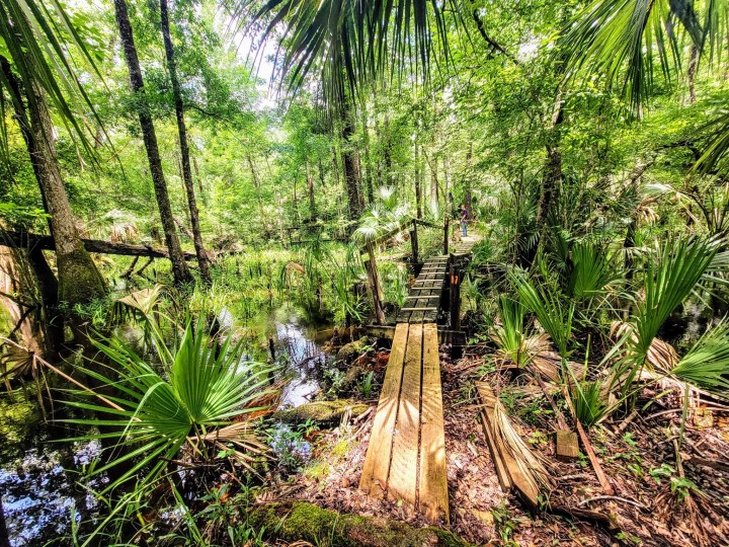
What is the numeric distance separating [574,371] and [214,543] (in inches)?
131

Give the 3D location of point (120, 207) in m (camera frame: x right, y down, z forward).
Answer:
(-7.86, -2.14, 9.32)

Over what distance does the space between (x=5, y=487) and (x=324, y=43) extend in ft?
14.8

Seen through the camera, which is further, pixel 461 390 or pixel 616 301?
pixel 616 301

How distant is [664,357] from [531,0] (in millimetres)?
4470

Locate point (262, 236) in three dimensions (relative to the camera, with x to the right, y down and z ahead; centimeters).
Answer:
(-568, -206, 1611)

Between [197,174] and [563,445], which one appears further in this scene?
[197,174]

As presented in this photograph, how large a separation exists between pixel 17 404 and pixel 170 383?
371 cm

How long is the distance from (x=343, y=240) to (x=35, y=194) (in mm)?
7291

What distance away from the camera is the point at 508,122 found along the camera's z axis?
147 inches

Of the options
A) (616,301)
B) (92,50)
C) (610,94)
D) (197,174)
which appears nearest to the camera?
(610,94)

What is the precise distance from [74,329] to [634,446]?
8.14 meters

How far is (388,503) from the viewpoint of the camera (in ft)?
5.57

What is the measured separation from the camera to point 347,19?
1.43m

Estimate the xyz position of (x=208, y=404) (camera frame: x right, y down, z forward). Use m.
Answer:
(-1.18, 0.99, 2.17)

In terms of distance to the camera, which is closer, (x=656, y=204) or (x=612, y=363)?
(x=612, y=363)

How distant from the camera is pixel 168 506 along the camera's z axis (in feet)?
7.28

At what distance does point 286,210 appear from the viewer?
2030 centimetres

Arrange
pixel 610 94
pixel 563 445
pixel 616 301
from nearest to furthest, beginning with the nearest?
pixel 563 445 → pixel 610 94 → pixel 616 301

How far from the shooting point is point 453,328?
4391 mm

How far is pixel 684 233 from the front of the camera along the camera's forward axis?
2957mm

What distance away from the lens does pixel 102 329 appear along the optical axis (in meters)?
5.33

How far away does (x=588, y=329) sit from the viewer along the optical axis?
391cm
